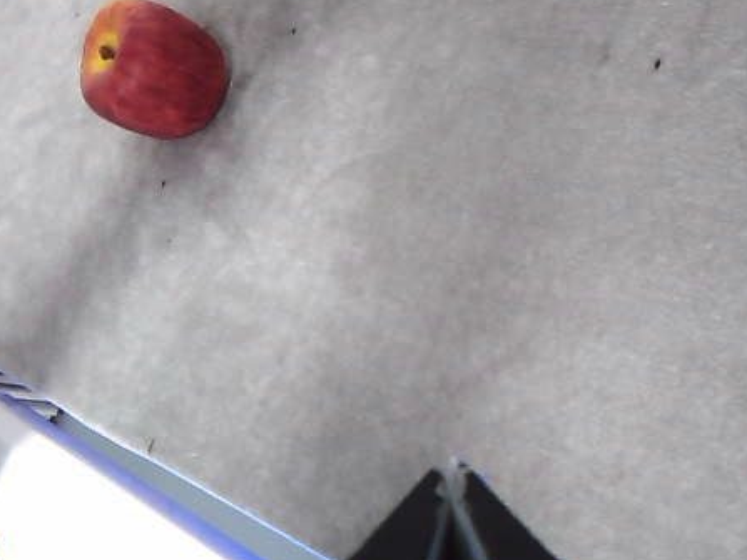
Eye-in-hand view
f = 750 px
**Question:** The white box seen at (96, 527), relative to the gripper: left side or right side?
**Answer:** Left.

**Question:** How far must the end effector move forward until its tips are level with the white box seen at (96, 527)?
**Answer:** 260 mm.

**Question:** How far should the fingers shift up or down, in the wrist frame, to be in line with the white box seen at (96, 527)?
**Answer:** Down 191 mm.

